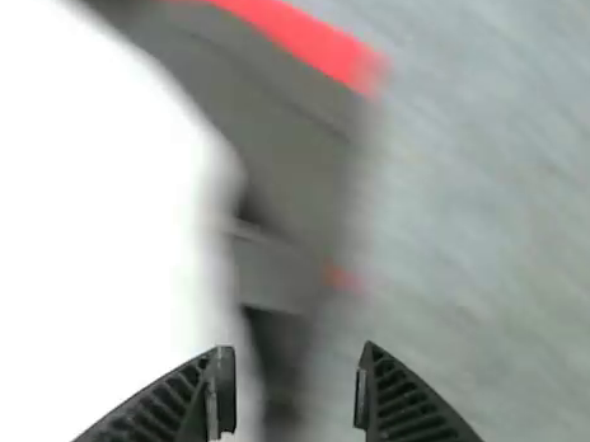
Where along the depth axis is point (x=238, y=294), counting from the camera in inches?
8.0 inches
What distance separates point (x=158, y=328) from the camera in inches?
7.7 inches
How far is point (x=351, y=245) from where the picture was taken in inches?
8.2 inches
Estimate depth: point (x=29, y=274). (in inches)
7.5 inches
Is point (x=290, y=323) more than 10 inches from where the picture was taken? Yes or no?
no
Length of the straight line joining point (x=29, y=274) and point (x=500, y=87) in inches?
7.1 inches
